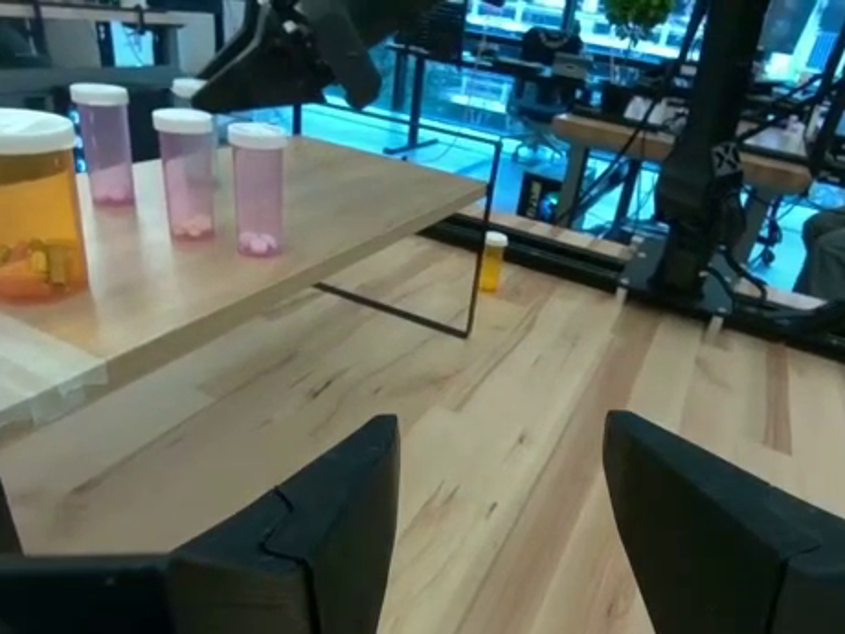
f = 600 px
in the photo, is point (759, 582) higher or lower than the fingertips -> lower
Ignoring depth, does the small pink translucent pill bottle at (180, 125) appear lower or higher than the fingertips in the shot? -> higher
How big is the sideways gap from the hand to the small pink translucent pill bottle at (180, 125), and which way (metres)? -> left by 0.138 m
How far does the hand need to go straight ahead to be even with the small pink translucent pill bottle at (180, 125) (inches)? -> 7.9 in
